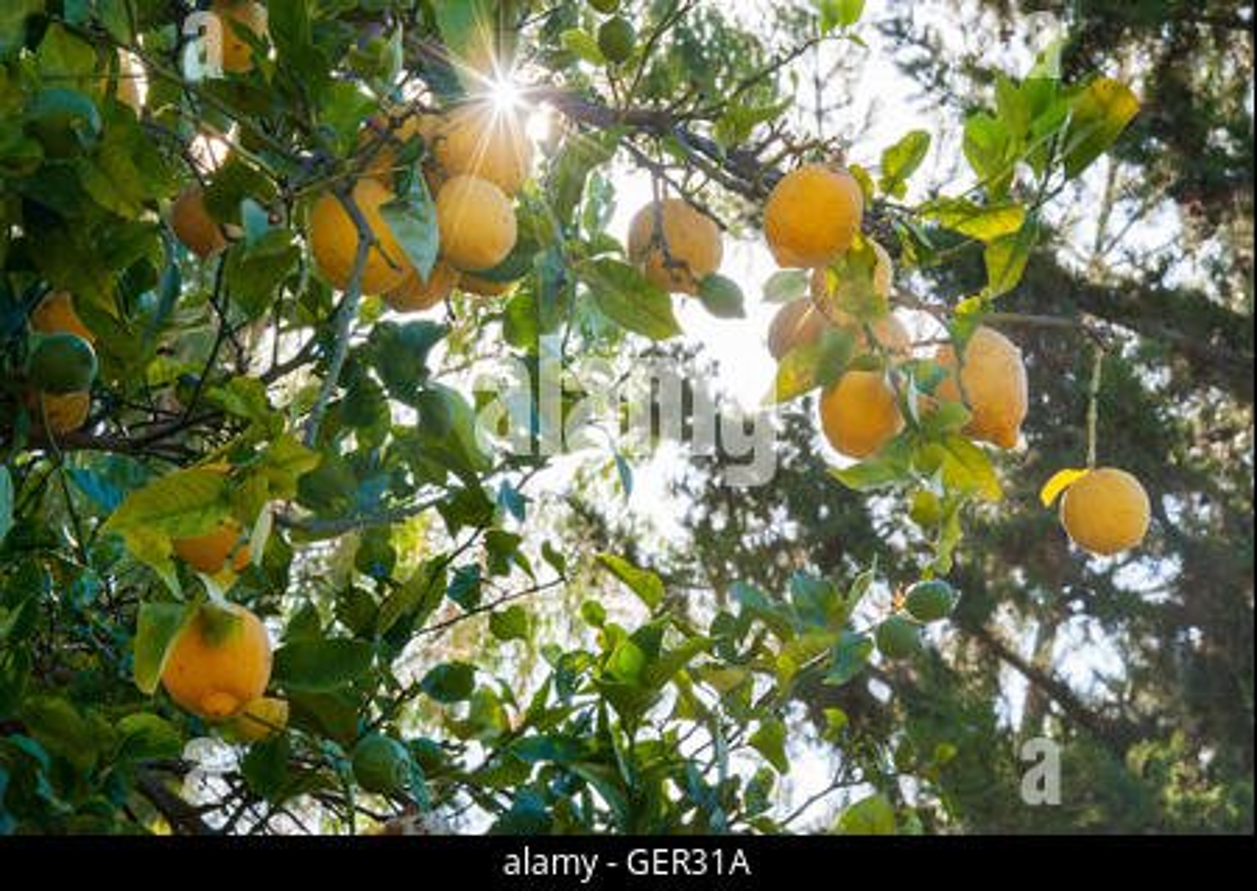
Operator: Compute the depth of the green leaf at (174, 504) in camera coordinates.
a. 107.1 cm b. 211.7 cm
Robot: a
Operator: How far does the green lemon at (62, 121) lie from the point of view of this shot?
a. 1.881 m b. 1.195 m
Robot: b
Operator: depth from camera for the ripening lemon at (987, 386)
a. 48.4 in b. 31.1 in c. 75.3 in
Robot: a
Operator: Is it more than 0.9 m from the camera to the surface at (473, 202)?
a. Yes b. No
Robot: a
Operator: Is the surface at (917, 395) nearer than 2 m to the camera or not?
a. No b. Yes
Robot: b
